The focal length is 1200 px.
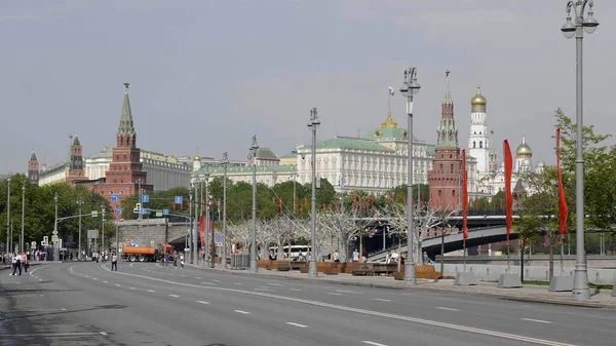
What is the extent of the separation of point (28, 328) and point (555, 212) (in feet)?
124

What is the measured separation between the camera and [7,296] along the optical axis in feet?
141

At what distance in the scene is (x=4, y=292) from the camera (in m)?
47.1

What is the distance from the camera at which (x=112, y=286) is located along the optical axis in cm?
5231

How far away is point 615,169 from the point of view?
5222 cm

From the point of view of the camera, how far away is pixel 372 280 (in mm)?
58594

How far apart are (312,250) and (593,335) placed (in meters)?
42.6

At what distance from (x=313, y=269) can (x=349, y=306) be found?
3136cm

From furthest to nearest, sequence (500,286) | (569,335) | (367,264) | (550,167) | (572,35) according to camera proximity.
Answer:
(367,264)
(550,167)
(500,286)
(572,35)
(569,335)

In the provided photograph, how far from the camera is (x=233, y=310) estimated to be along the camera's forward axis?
32625 mm

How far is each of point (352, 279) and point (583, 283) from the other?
25.4 metres

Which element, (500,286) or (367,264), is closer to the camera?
(500,286)

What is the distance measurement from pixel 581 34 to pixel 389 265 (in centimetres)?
3539

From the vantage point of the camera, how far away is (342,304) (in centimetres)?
3525

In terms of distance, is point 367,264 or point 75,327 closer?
point 75,327

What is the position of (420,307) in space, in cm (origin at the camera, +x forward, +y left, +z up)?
(3362, -315, -377)

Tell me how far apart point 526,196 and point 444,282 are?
52.9ft

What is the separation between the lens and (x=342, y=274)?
7344cm

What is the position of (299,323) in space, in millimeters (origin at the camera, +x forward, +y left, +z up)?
(27219, 198, -3427)

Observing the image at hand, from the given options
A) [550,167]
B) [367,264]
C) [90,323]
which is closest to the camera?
[90,323]

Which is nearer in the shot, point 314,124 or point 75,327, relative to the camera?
point 75,327

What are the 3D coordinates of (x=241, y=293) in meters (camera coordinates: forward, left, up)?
(44.22, 2.44, -4.43)

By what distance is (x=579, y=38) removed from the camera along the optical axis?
118 ft
